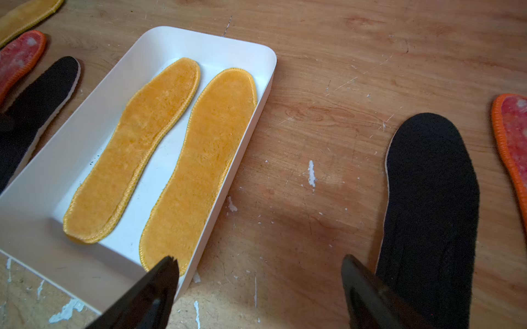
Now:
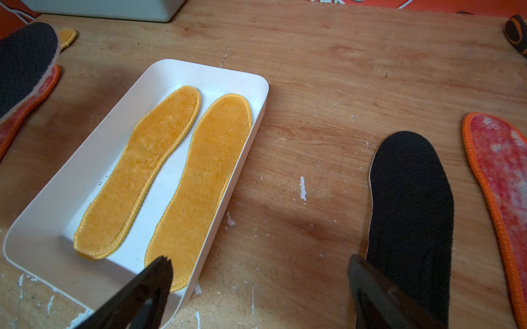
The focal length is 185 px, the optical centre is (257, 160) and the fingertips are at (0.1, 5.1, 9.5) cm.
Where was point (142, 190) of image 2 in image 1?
[136, 171]
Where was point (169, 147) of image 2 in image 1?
[166, 125]
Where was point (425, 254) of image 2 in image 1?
[445, 248]
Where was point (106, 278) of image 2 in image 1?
[98, 263]
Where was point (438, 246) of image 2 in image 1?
[460, 239]
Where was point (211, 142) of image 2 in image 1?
[212, 120]
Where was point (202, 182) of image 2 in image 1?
[201, 164]
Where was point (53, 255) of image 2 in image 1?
[42, 238]
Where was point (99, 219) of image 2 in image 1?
[90, 201]
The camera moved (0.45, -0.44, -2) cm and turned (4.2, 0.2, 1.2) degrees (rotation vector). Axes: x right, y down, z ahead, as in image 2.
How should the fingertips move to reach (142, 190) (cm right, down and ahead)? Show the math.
Match in image 1: (136, 171)
Lens distortion: small
Corrected for the turn = (136, 171) rotated by (-4.2, -0.2, -1.2) degrees = (135, 187)
Disparity in x = 135 - 142 = -7 px, too small to triangulate
Estimated depth ~ 22.0 cm
Right of the camera ~ -13.8 cm
Down from the camera ~ 3.3 cm
Offset = (right, down, depth) - fingertips = (-13.8, 3.3, 22.0) - (0.1, 5.1, 9.5) = (-13.9, -1.8, 12.5) cm
Between the fingers? no
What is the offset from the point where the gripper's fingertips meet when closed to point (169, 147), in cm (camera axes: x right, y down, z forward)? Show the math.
Match in image 1: (166, 125)
Lens distortion: small
Corrected for the turn = (166, 125) rotated by (-4.2, -0.2, -1.2) degrees = (166, 141)
Disparity in y = 141 - 147 = -6 px, too small to triangulate
Estimated depth ~ 24.3 cm
Right of the camera = (x - centre x) * depth / focal length = (169 - 257) * 24.3 / 185 = -11.6 cm
Down from the camera = (y - centre y) * depth / focal length = (147 - 160) * 24.3 / 185 = -1.7 cm
Offset = (right, down, depth) - fingertips = (-11.6, -1.7, 24.3) - (0.1, 5.1, 9.5) = (-11.7, -6.8, 14.8) cm
Between the fingers? no
